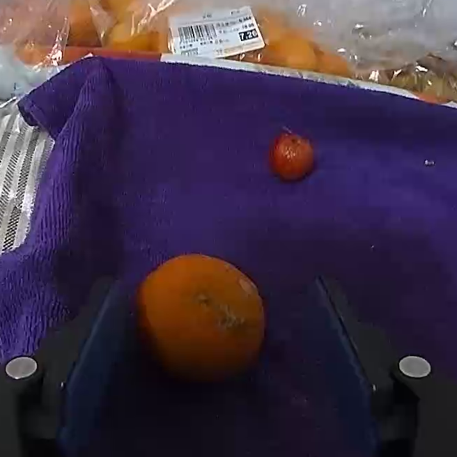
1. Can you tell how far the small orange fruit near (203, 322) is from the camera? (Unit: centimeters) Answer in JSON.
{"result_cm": 11.6}
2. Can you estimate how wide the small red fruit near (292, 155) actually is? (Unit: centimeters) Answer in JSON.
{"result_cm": 2.2}
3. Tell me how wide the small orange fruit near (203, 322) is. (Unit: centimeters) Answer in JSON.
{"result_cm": 3.7}
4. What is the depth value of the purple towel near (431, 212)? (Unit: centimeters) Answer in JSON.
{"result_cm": 21.5}
